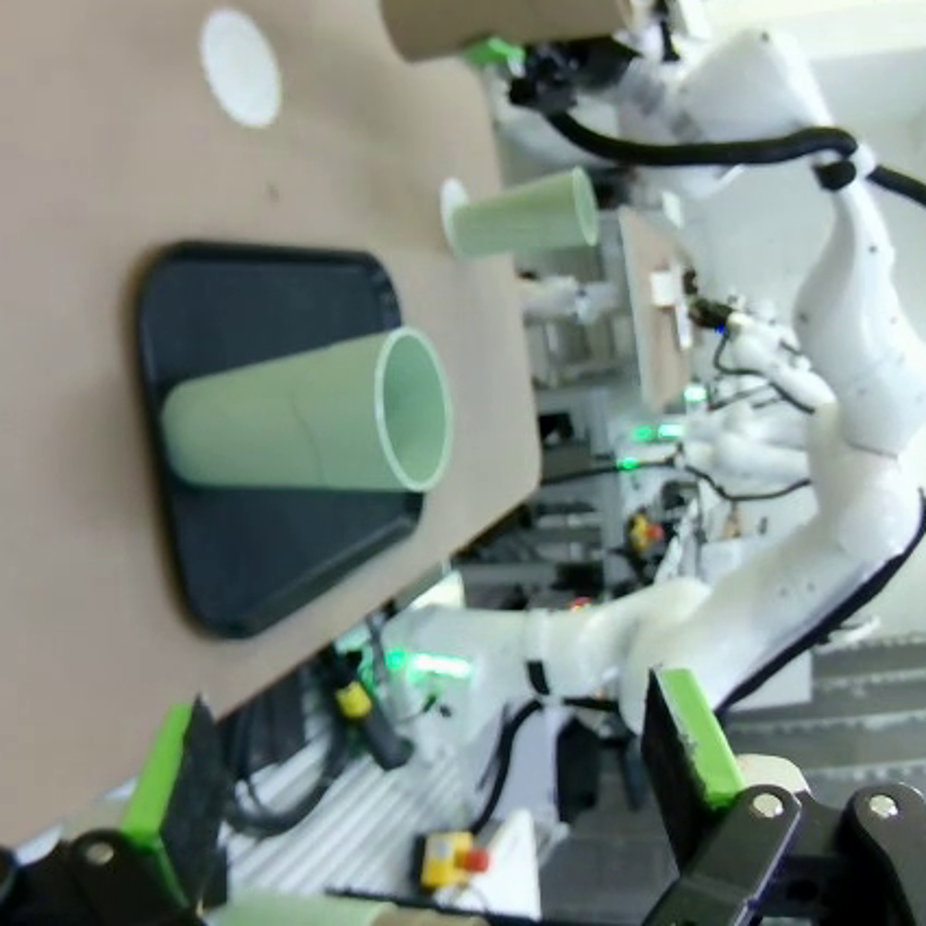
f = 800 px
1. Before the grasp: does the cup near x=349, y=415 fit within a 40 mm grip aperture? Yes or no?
No
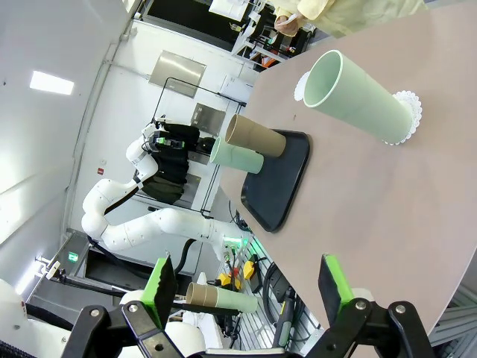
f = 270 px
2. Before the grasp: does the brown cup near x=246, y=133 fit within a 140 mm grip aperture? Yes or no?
Yes
